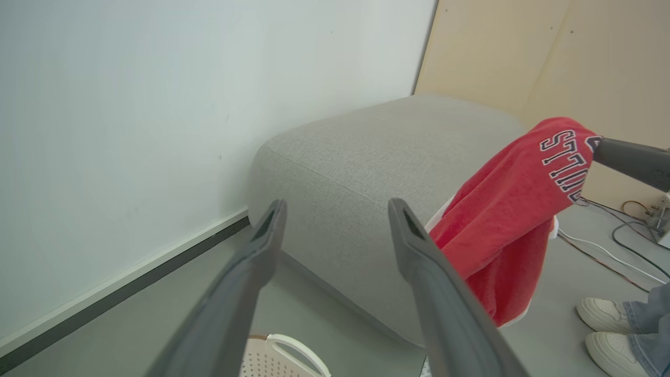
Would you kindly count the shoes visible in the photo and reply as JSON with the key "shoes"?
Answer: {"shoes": 2}
Kindly provide the distance between the point at (x=195, y=207) and the basket handle near (x=305, y=348). I need it in cm.
Answer: The 3D distance between the point at (x=195, y=207) and the basket handle near (x=305, y=348) comes to 45.7 centimetres.
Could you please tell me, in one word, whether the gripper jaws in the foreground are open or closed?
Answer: Open
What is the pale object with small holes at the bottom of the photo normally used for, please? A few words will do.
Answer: Holding laundry or other items
In terms of depth, which comes first from the camera: the garment near (x=502, y=220) or the basket handle near (x=305, y=348)?
Answer: Between the basket handle near (x=305, y=348) and the garment near (x=502, y=220), the nearer to the camera turns out to be the garment.
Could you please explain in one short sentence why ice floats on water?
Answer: Ice floats because it is less dense than liquid water.
How much is the distance from the point at (x=241, y=284) to the point at (x=585, y=341)? I need it in cm.
Answer: The distance of the point at (x=241, y=284) from the point at (x=585, y=341) is about 94.4 centimetres.
